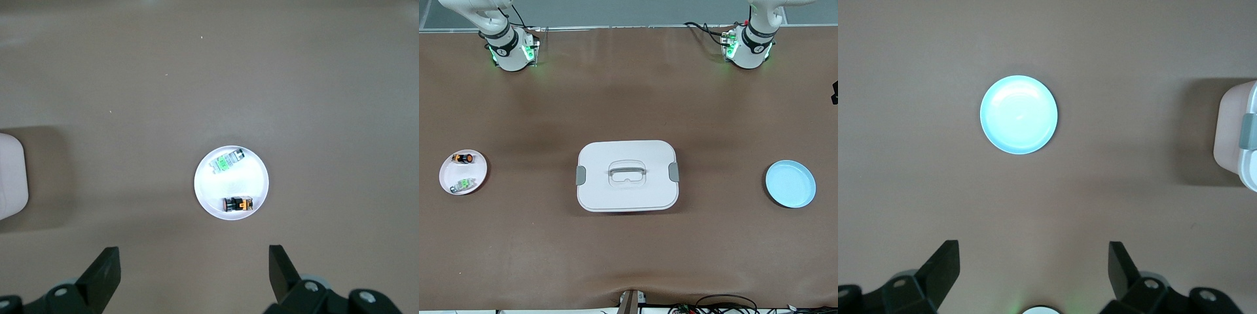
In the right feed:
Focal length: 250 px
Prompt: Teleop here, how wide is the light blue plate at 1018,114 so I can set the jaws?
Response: About 18.6 centimetres

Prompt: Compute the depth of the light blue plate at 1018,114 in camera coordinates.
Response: About 61.2 centimetres

